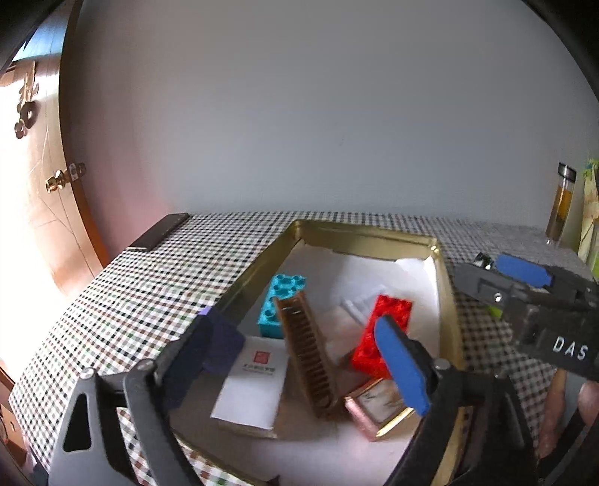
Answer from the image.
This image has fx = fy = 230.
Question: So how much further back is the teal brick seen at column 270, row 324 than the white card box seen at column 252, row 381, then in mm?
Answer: 30

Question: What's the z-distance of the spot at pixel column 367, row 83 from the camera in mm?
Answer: 305

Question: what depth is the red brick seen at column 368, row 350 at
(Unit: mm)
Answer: 132

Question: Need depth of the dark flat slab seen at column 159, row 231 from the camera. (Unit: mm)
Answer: 402

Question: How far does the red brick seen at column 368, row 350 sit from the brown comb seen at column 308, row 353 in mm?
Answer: 39

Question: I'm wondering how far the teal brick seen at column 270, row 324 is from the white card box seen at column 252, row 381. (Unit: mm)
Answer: 44

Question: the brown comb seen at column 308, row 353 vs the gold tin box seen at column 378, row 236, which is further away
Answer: gold tin box

